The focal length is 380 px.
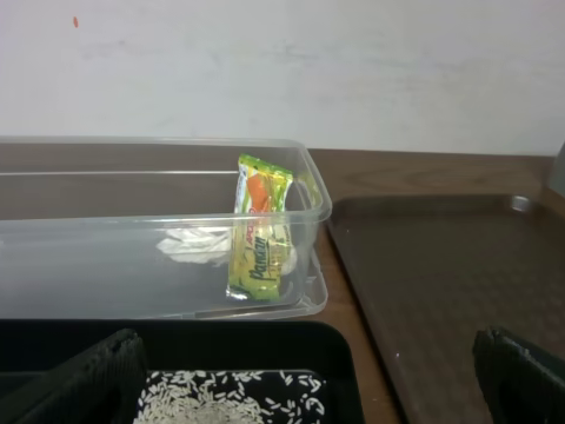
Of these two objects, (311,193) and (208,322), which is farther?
(311,193)

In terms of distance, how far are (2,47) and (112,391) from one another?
1.953 ft

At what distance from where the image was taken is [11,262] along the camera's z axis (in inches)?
9.87

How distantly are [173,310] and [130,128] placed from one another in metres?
0.372

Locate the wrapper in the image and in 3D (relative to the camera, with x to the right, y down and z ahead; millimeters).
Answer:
(256, 230), at (-18, 13, 270)

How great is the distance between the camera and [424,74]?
0.568 meters

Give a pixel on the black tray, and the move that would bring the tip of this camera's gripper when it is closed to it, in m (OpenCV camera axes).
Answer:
(223, 336), offset (-0.045, 0.049, 0.164)

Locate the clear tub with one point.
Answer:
(117, 254)

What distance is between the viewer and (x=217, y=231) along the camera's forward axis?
265 mm

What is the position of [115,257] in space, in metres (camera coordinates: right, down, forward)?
(-0.111, 0.030, 0.263)

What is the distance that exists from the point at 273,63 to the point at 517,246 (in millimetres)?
396

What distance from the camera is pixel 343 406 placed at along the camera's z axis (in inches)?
9.37

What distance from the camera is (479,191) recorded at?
524 mm

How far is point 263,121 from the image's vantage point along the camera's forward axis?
0.590 m

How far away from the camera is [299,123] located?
595 millimetres

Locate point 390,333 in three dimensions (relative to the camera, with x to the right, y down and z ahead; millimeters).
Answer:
(87, 98, 301)

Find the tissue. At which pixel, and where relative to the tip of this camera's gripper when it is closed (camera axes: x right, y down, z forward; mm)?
(193, 245), offset (-67, -11, 175)

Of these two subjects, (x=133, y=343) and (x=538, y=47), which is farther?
(x=538, y=47)

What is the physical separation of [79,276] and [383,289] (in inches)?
9.59

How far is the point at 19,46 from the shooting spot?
517 mm

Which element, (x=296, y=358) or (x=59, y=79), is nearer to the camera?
(x=296, y=358)
